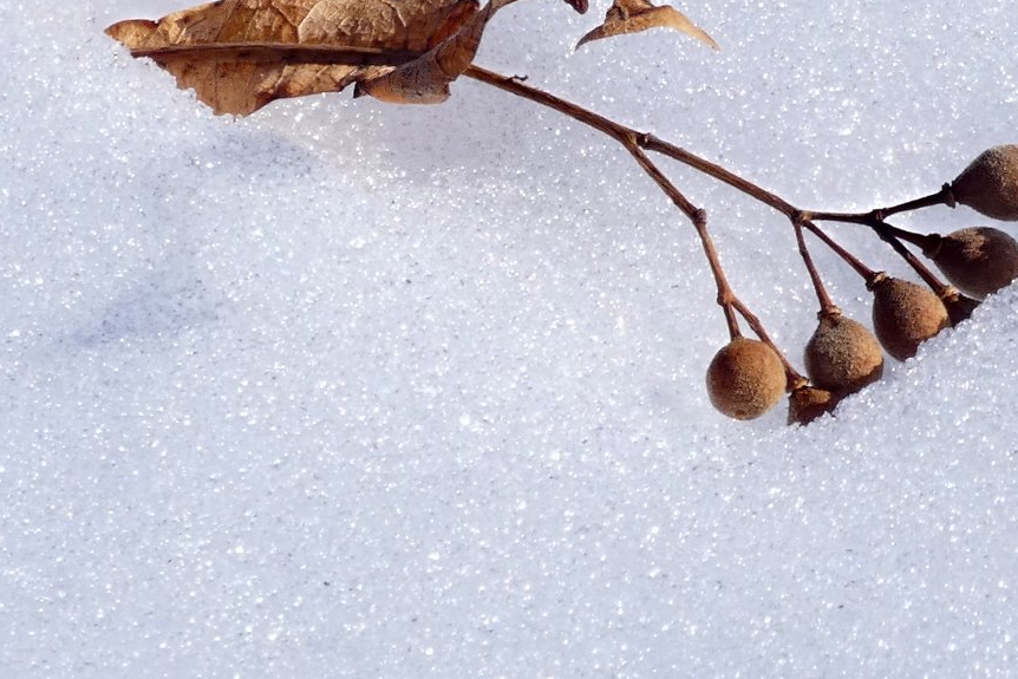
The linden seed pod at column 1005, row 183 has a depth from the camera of 19.0cm.
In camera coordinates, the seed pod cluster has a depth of 19.2cm.
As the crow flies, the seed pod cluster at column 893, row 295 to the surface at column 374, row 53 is 5.1cm.
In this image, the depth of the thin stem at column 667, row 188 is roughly 19.8cm.
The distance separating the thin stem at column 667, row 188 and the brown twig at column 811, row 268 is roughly 1.5cm.
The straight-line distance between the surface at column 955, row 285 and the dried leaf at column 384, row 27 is 5.6cm.
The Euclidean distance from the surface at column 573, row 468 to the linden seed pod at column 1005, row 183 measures 4.5cm.
